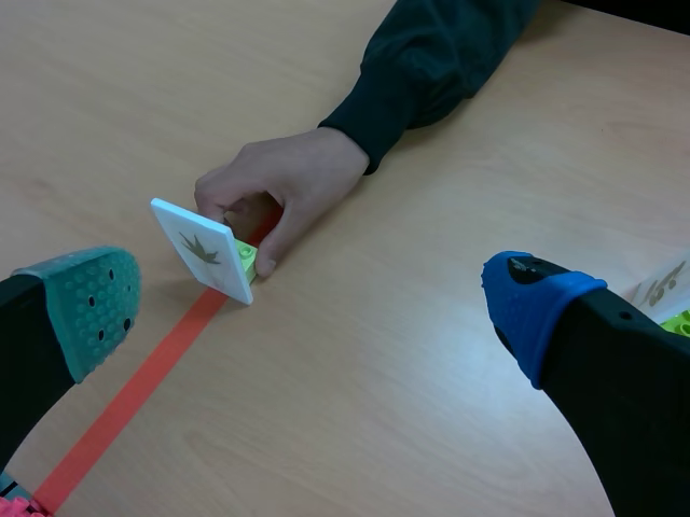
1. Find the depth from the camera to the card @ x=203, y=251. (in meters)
0.282 meters
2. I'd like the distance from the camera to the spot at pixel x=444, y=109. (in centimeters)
38.3 centimeters
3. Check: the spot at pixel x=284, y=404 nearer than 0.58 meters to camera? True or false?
true
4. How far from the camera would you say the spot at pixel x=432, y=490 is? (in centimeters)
26.7 centimeters
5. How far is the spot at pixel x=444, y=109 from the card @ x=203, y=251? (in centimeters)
24.8 centimeters
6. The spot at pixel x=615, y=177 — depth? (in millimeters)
387 millimeters
